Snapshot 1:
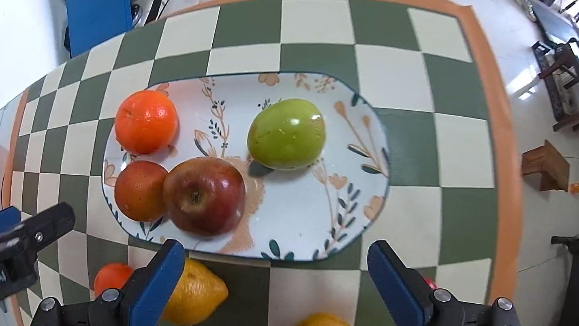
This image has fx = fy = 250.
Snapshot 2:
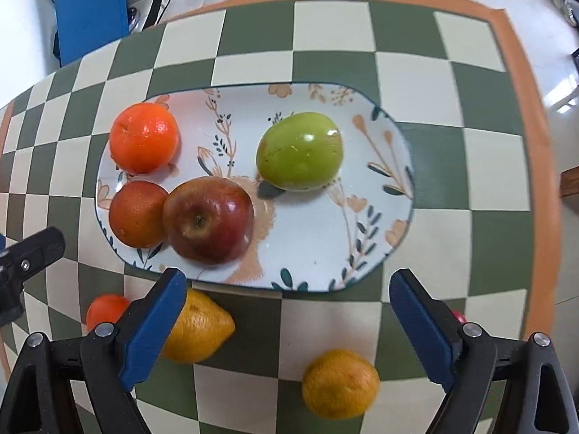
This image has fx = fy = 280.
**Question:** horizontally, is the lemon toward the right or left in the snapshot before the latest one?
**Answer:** left

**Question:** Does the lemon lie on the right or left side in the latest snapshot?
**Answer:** left

